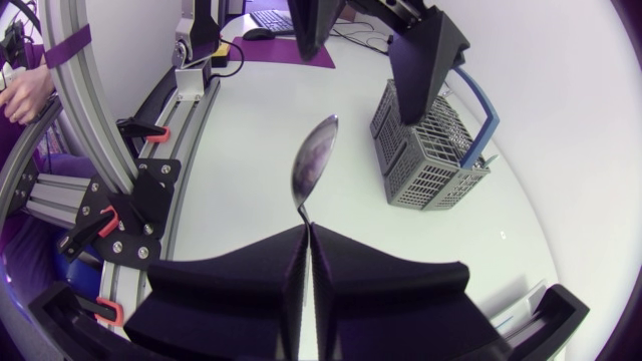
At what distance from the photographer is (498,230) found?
1.194 feet

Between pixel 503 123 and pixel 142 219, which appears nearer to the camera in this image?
pixel 142 219

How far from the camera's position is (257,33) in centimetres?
70.6

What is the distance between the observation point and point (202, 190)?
310 mm

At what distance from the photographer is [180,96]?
1.226ft

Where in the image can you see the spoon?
(313, 165)

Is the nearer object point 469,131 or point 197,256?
point 197,256

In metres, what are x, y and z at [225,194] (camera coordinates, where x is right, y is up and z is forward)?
(-0.126, -0.036, 0.314)

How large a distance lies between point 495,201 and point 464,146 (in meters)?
0.257

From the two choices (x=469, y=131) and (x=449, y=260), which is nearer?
(x=449, y=260)

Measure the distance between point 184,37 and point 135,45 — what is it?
60.61 inches

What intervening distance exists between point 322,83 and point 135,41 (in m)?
1.617

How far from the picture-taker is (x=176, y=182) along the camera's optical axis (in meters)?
0.268

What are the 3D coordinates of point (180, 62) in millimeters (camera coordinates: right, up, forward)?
(-241, 195, 334)

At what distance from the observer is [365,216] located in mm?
335

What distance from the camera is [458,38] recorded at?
9.7 centimetres

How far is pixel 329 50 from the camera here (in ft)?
2.545

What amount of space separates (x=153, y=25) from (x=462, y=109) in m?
2.175
